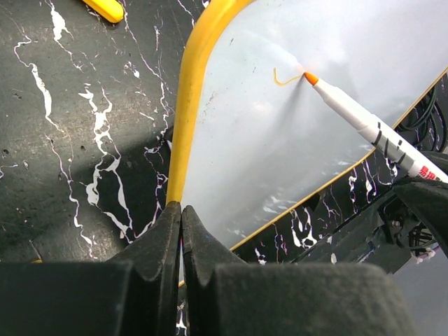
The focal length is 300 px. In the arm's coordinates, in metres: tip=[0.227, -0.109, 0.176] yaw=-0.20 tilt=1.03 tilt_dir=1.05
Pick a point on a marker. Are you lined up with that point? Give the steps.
Marker: pixel (376, 132)
Going straight down, the gripper lands at: (103, 200)
Error right in the image ≈ 0.067 m
Error up in the image ≈ 0.034 m
Image right, in the arm's axes = (cos(yaw), sin(yaw)) = (cos(-0.20), sin(-0.20)) = (0.980, -0.199)
Image up, in the arm's axes = (-sin(yaw), cos(yaw)) = (0.199, 0.980)
Move = error right * image right + error up * image up = 0.067 * (0.980, -0.199) + 0.034 * (0.199, 0.980) = (0.072, 0.020) m
Target = tip + move = (0.227, -0.109) + (0.072, 0.020) = (0.299, -0.089) m
Distance to move = sqrt(0.072^2 + 0.020^2) = 0.075 m
Lined up (within 0.02 m)? 0.075 >= 0.02, so no
